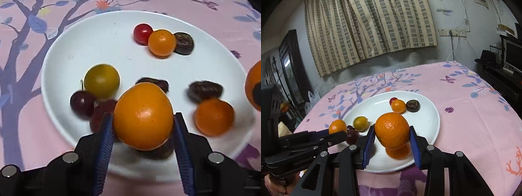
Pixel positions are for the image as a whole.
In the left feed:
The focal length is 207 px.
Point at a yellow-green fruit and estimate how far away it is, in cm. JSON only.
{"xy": [102, 81], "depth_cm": 19.9}
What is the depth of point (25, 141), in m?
0.17
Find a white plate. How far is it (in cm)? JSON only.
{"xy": [92, 42], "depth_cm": 27.7}
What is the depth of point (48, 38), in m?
0.28
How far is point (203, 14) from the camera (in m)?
0.42
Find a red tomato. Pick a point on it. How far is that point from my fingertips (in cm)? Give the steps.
Where the fingertips would meet: at (142, 122), depth ≈ 13.1 cm
Red tomato: at (142, 33), depth ≈ 29.2 cm
Forward = object depth - fingertip depth = 29.2 - 13.1 = 16.1 cm
Right of the fingertips ≈ 0.1 cm
Down from the fingertips ≈ -8.5 cm
Straight-line distance = sqrt(forward^2 + right^2 + down^2) = sqrt(16.1^2 + 0.1^2 + (-8.5)^2) = 18.2 cm
